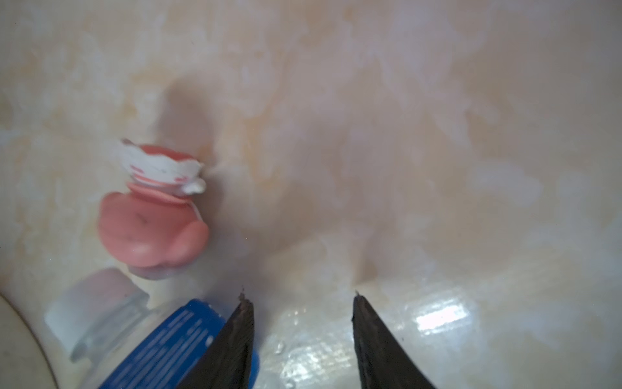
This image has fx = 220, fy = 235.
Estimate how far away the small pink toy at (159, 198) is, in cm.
9.8
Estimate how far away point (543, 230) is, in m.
0.09
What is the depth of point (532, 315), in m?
0.09
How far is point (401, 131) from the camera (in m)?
0.10
